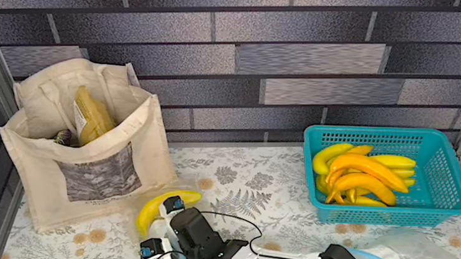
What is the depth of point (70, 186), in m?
0.96
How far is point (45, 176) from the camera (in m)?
0.93
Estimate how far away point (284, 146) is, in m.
1.25
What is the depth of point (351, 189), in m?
1.04
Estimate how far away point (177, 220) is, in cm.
84.1
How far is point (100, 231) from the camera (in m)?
1.06
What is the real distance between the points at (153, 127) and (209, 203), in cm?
25.6
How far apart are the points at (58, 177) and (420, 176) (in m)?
0.88
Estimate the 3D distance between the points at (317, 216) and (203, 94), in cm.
42.0
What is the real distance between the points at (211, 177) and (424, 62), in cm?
59.1
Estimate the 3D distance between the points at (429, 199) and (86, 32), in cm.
90.3
